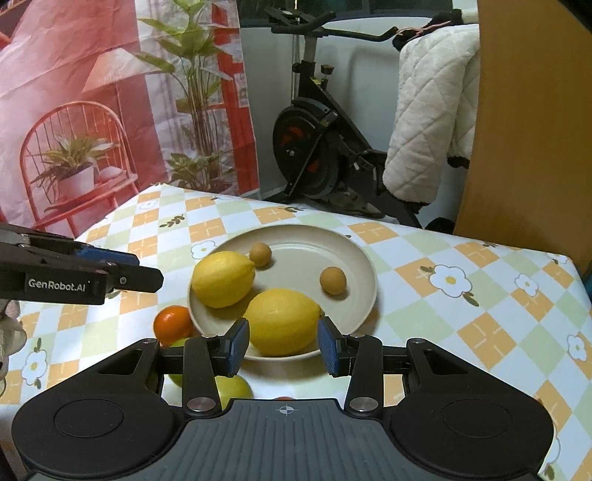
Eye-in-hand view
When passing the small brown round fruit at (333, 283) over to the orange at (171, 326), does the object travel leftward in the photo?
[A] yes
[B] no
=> [A] yes
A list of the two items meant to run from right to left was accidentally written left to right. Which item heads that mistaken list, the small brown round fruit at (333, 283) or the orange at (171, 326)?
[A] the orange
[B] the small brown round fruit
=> [A] the orange
